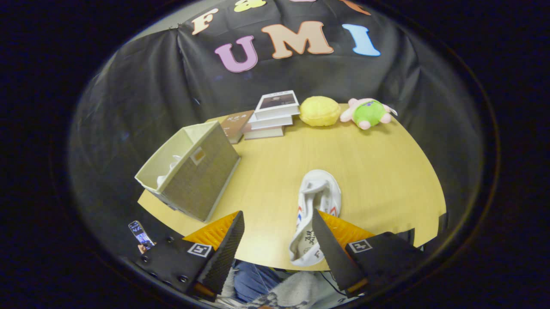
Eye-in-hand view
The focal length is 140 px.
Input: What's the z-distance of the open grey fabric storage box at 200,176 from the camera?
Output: Approximately 301 millimetres.
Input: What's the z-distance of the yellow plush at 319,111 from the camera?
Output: Approximately 476 millimetres.
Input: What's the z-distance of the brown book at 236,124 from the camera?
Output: Approximately 615 millimetres.
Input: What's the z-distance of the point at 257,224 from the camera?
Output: Approximately 291 millimetres.
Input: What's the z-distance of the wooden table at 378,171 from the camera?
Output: Approximately 320 millimetres.
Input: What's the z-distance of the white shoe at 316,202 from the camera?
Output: Approximately 270 millimetres.
